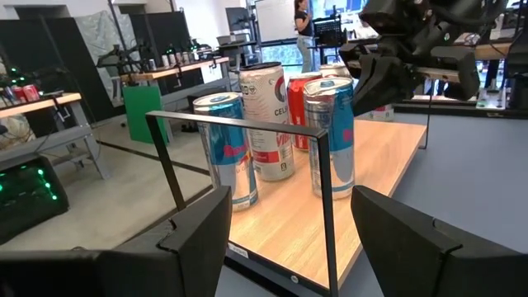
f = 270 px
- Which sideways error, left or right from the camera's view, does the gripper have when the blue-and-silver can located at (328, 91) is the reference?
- left
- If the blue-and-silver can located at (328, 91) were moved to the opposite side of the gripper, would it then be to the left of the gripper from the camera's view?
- yes
